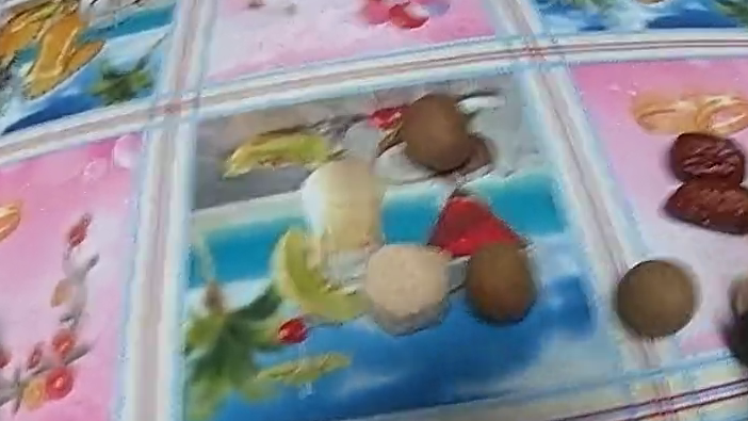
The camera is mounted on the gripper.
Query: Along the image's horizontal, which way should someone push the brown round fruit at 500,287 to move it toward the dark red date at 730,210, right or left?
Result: right
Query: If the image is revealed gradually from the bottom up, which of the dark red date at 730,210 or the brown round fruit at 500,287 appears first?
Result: the brown round fruit
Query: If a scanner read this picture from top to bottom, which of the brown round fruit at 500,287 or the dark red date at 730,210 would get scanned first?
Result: the dark red date
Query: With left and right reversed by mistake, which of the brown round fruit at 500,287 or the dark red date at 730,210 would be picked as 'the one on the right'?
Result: the brown round fruit
